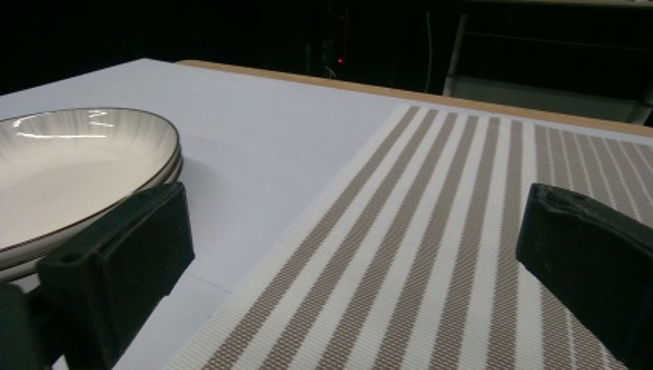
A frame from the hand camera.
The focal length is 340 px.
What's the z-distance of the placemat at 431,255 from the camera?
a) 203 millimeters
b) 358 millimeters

a

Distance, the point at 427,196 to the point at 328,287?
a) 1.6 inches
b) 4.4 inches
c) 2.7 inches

b

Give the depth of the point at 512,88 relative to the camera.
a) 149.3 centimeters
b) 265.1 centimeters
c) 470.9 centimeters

a

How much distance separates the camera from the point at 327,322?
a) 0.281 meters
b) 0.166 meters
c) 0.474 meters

b

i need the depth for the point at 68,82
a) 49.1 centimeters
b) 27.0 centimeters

a

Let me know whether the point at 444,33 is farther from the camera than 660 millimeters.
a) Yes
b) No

a

